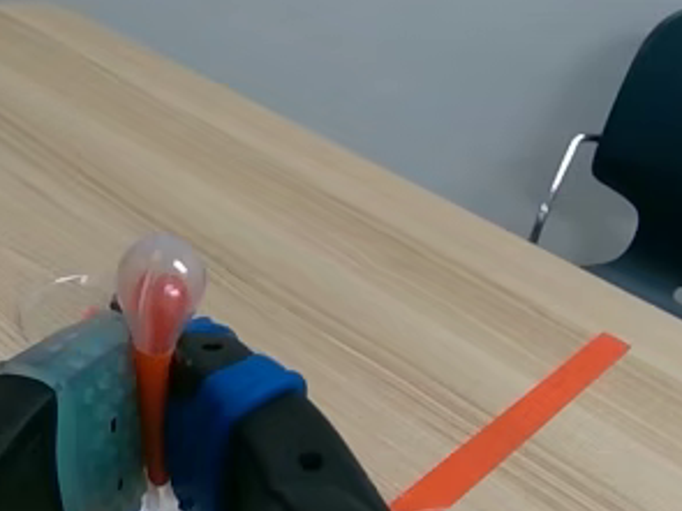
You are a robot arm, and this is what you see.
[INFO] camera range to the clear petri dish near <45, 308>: 0.502 metres
